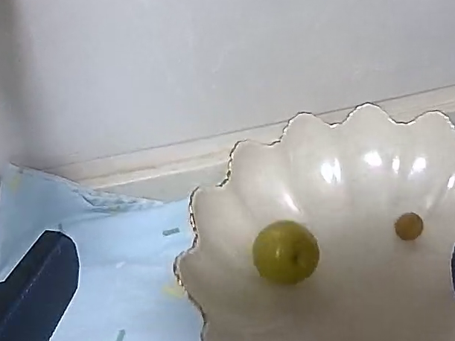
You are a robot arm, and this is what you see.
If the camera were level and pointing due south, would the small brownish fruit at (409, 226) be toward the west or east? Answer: west
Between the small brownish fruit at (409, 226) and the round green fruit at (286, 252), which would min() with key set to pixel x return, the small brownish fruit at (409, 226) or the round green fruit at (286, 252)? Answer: the round green fruit
